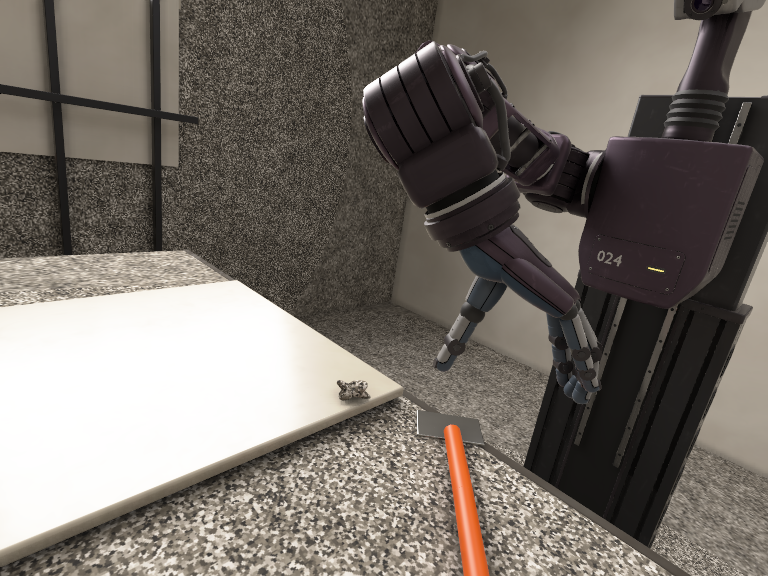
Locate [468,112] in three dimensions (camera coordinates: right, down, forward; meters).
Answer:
(0.051, -0.105, 0.256)

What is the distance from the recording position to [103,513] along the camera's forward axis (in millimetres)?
329

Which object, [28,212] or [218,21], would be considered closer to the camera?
[28,212]

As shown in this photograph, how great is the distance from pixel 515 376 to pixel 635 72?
164.8 cm

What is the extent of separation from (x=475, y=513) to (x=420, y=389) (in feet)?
5.918

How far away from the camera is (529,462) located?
967mm

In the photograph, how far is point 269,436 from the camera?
1.425ft

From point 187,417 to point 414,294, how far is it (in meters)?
2.794

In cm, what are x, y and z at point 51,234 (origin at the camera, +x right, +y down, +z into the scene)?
(-137.2, -22.1, 176.2)

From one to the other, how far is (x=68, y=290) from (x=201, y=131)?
59.79 inches

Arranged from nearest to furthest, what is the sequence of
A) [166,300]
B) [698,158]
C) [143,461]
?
[143,461] → [698,158] → [166,300]

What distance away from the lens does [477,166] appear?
9.97 inches

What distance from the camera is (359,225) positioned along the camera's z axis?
291.6 cm

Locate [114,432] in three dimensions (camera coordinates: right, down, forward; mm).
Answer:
(-259, 139, 411)

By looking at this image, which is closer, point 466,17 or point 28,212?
point 28,212

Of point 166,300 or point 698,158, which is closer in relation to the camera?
point 698,158

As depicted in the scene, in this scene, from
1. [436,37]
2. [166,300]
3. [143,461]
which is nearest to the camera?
[143,461]

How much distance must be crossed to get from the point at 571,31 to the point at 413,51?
979 millimetres

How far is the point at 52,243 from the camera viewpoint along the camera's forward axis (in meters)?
1.774

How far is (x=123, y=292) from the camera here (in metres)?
0.782

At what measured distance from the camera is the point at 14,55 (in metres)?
1.515

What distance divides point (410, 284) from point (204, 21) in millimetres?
2022

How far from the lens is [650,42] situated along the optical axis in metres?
1.981
